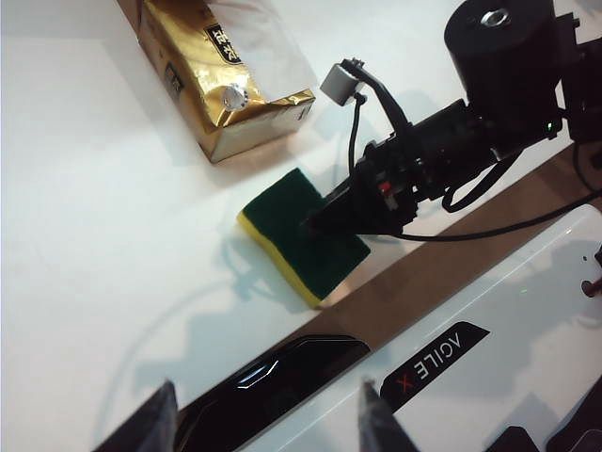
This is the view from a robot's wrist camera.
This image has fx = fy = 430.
What's the straight-line gap from fingertip to the tissue pack @ <227, 85>?
Answer:
Approx. 301 millimetres.
What's the straight-line gap from fingertip to the sponge @ <301, 240>?
Answer:
Approx. 270 millimetres.
